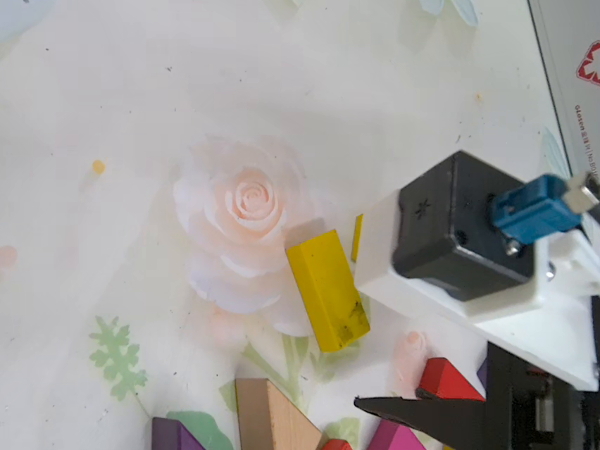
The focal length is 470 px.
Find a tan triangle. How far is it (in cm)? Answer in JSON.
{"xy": [279, 437], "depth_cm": 21.8}
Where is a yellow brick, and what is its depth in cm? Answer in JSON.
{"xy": [322, 270], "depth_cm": 27.1}
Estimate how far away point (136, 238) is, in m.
0.23
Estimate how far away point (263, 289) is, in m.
0.26
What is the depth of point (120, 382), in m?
0.21
